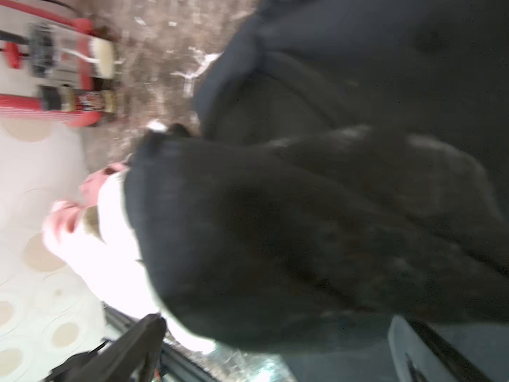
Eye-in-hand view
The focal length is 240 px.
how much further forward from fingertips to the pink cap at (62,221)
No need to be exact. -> ~22 cm
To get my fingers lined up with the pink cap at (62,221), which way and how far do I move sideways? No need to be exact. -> 31 cm to the left
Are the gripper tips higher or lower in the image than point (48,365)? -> higher
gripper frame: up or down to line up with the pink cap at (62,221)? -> down
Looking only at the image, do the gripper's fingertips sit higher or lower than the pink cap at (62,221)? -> lower
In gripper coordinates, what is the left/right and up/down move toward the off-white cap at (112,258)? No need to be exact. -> 17 cm to the left; 7 cm down
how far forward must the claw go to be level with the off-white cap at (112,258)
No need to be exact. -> ~12 cm
